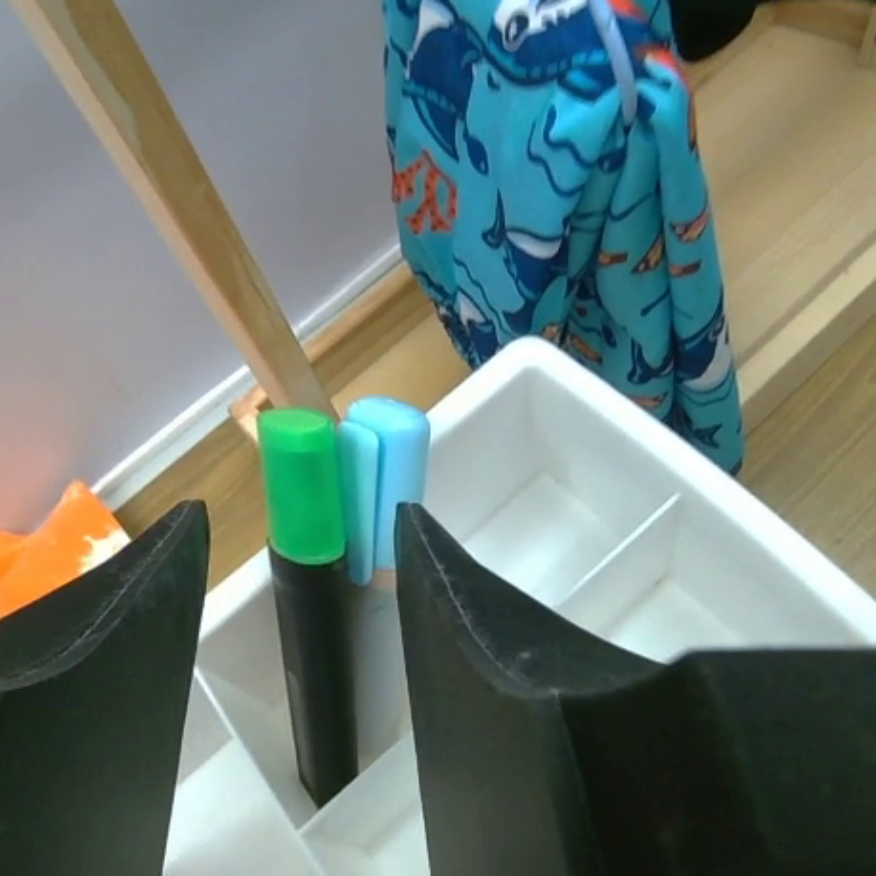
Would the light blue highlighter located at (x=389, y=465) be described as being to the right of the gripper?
Yes.
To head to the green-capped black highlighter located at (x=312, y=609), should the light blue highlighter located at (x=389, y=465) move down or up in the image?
Down.
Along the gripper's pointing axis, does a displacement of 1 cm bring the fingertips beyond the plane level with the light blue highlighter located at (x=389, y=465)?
No.
